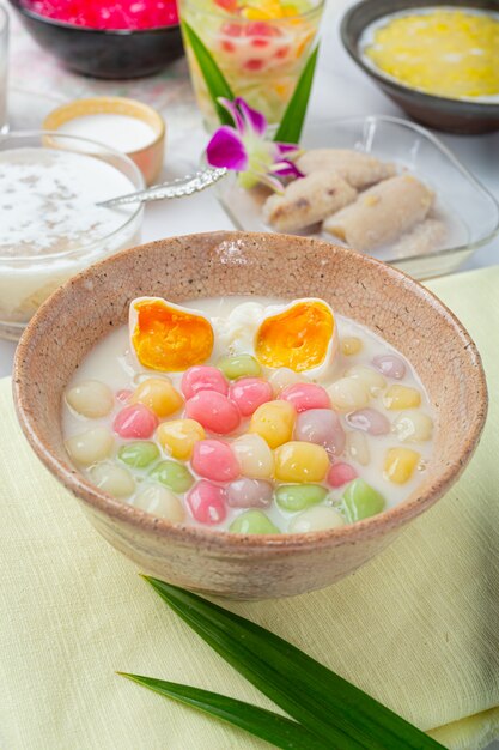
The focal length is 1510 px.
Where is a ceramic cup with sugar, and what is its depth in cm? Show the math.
Pixel: (116, 128)
Opposite edges: (58, 107), (164, 147)
Apparent span = √((164 − 58)² + (147 − 107)²) = 113 px
Actual span ≈ 5.7 cm
Depth = focal length × actual span ÷ apparent span = 1510 × 5.7 ÷ 113 = 76.2 cm
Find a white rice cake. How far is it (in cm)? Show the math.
Pixel: (382, 213)
Opposite edges: (335, 236), (428, 189)
Apparent span = √((428 − 335)² + (236 − 189)²) = 104 px
Actual span ≈ 4.8 cm
Depth = focal length × actual span ÷ apparent span = 1510 × 4.8 ÷ 104 = 69.7 cm
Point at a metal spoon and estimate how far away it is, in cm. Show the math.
Pixel: (171, 188)
Opposite edges: (98, 205), (226, 173)
Apparent span = √((226 − 98)² + (205 − 173)²) = 132 px
Actual span ≈ 5.8 cm
Depth = focal length × actual span ÷ apparent span = 1510 × 5.8 ÷ 132 = 66.3 cm
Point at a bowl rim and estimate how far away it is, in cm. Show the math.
Pixel: (227, 537)
Opposite edges: (16, 411), (475, 443)
Apparent span = √((475 − 16)² + (443 − 411)²) = 460 px
Actual span ≈ 14.0 cm
Depth = focal length × actual span ÷ apparent span = 1510 × 14.0 ÷ 460 = 46.0 cm
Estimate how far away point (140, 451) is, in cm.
51.5
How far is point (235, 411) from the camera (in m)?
0.527
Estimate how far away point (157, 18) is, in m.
0.819
